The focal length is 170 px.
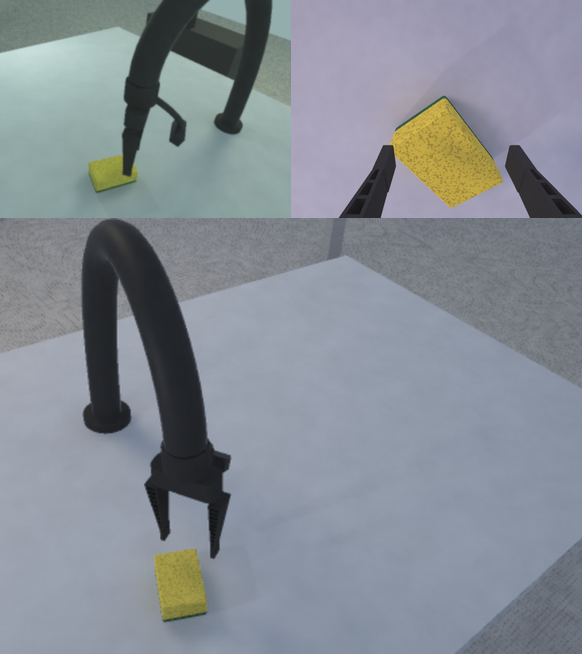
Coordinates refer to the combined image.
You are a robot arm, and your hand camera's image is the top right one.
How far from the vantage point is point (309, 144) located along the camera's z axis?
0.610 feet

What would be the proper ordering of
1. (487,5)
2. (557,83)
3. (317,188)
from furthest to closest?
(317,188)
(557,83)
(487,5)

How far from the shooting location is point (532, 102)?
171 millimetres

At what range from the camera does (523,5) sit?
0.446 ft

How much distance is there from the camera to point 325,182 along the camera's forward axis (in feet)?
0.686

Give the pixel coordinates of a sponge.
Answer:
(445, 153)

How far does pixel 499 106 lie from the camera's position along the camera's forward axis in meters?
0.172

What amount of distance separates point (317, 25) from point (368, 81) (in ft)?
0.189

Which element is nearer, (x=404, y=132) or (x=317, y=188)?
(x=404, y=132)

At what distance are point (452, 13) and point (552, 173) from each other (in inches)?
8.49

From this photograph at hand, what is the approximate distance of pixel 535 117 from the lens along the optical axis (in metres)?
0.178

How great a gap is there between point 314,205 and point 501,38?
29.7cm

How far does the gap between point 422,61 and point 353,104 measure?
0.263 feet

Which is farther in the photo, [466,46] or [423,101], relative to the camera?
[423,101]

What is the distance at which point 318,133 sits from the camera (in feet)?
0.591

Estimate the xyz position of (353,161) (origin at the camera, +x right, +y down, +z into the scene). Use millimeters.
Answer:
(-96, 60, 197)

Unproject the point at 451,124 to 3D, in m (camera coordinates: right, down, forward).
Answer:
(0.012, 0.013, 0.139)

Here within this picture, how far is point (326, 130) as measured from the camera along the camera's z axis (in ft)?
0.588
